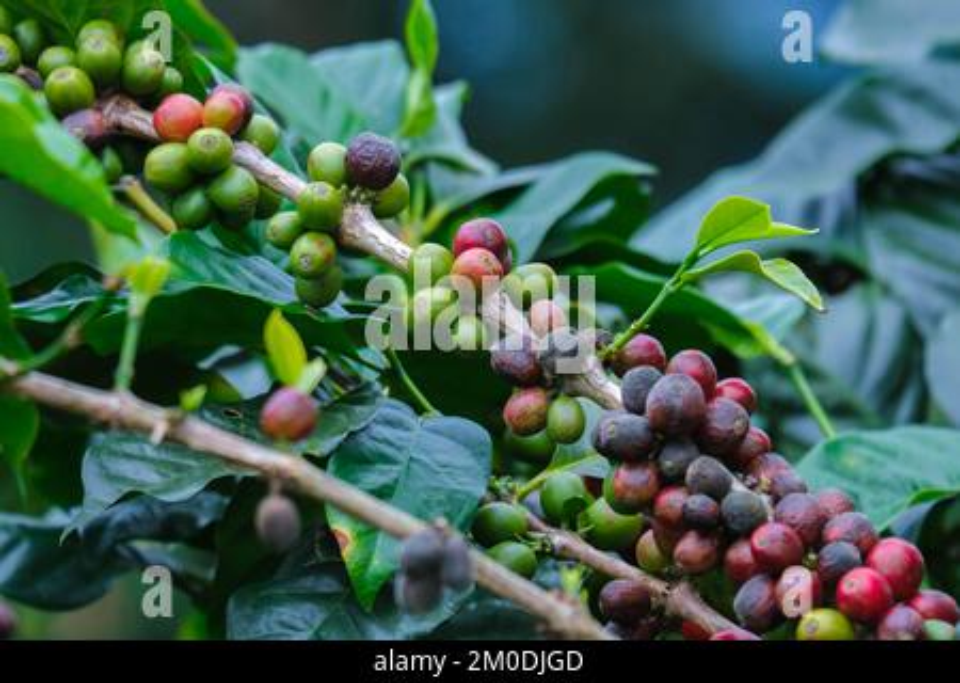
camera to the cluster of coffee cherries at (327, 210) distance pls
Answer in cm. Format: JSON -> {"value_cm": 59.1}
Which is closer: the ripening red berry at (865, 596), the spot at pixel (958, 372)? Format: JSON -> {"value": "ripening red berry at (865, 596)"}
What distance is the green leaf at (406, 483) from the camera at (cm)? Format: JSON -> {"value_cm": 57.4}
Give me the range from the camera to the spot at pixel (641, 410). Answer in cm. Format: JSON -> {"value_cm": 54.7}
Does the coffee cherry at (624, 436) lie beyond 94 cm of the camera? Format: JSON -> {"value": false}
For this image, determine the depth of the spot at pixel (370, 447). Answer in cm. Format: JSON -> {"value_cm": 58.1}
